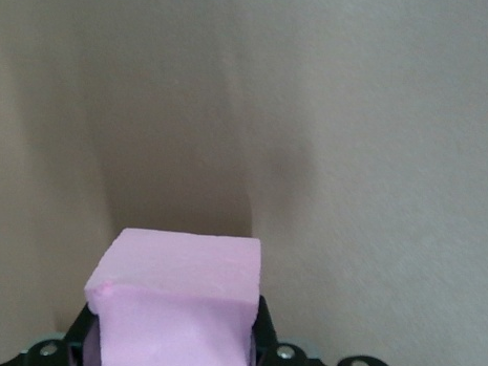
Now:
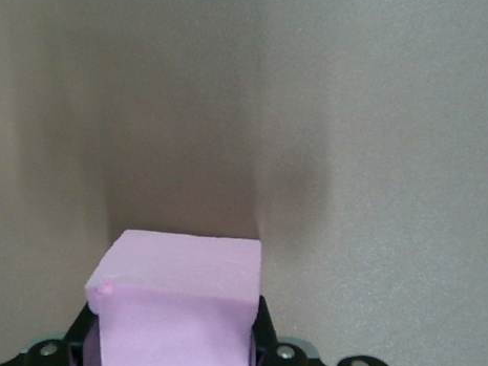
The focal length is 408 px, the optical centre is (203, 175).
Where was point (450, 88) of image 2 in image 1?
[304, 116]
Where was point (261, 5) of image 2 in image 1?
[140, 64]
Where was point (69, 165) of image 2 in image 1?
[8, 215]
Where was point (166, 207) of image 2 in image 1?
[91, 242]
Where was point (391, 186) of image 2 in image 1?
[270, 204]
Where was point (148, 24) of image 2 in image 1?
[52, 90]
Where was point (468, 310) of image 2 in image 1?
[350, 303]
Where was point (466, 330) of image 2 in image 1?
[351, 320]
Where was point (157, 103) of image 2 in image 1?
[70, 155]
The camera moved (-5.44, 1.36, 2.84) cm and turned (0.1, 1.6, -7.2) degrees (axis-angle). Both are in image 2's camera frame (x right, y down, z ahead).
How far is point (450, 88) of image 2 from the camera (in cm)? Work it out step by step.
In image 1: (304, 116)
Lens distortion: small
Corrected for the turn = (304, 116) rotated by (-0.1, -1.6, 7.2) degrees = (298, 129)
Shift in x = 298 − 450 = -152 px
Pixels from centre = 298 − 203 = 95 px
Depth = (focal length × move right − pixels from centre × move ahead) / shift = (408 × (-5.44) − 95 × 2.84) / (-152) = (-2219.52 − 269.8) / (-152) = -2489.32 / (-152) = 16.4 cm
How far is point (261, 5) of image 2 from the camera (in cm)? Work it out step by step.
In image 1: (140, 64)
Lens distortion: small
Corrected for the turn = (140, 64) rotated by (-0.1, -1.6, 7.2) degrees = (143, 57)
Shift in x = 143 − 261 = -118 px
Pixels from centre = 143 − 203 = -60 px
Depth = (focal length × move right − pixels from centre × move ahead) / shift = (408 × (-5.44) − (-60) × 2.84) / (-118) = (-2219.52 − (-170.4)) / (-118) = -2049.12 / (-118) = 17.4 cm
